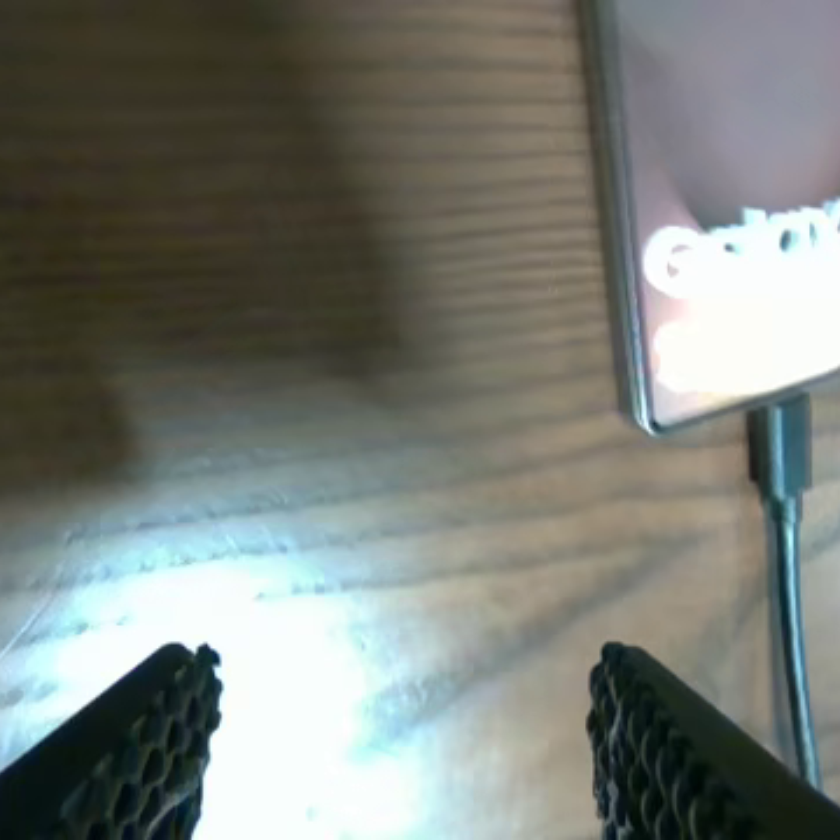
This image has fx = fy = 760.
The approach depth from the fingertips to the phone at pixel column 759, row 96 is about 9 cm.
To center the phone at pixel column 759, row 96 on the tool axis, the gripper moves 7 cm to the right and 6 cm up.
